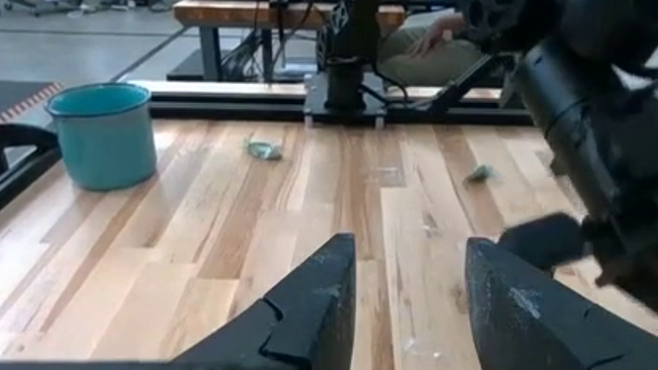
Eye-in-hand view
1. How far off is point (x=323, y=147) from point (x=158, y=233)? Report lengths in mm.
roughly 265 millimeters
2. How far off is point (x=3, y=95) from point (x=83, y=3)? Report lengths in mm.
roughly 2236 millimeters
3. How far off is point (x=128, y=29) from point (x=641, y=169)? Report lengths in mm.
roughly 5273 millimeters
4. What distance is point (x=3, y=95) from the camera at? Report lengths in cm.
Point (x=3, y=95) sits about 355.3 centimeters away.
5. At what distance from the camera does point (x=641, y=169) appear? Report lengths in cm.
Depth: 23.7 centimeters.
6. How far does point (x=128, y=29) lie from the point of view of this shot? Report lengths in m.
It's about 4.895 meters away.
